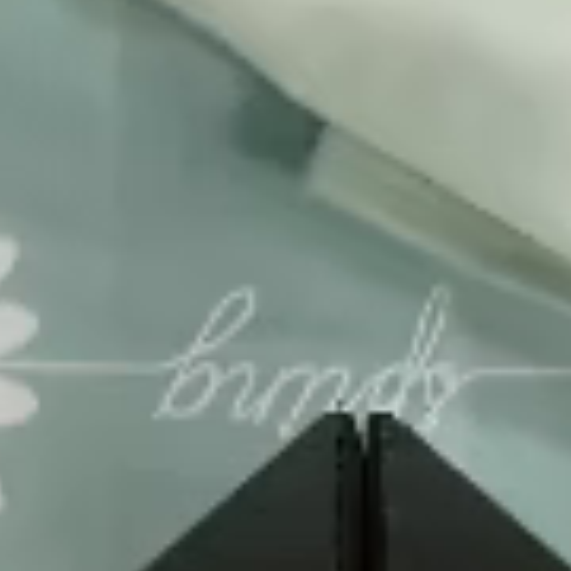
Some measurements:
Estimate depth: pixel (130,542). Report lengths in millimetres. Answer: 410 millimetres
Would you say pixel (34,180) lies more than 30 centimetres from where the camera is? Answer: yes
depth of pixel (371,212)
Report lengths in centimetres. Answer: 45.1 centimetres
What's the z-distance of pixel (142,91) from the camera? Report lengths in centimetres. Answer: 41.8 centimetres
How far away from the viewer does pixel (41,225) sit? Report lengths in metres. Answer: 0.402 metres
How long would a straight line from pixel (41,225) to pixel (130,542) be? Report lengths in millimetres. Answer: 87 millimetres
